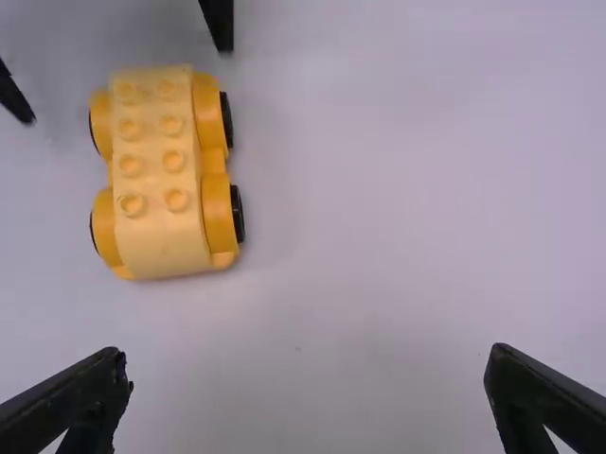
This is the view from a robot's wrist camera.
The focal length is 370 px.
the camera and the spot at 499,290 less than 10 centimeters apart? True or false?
False.
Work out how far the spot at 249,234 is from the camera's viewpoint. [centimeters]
Close to 17.9 centimeters.
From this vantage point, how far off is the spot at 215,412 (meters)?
Close to 0.159 meters.
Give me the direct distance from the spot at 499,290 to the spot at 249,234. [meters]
It comes to 0.126 meters.
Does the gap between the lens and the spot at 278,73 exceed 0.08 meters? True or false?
True.
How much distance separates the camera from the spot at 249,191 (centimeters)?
Roughly 18.4 centimeters.
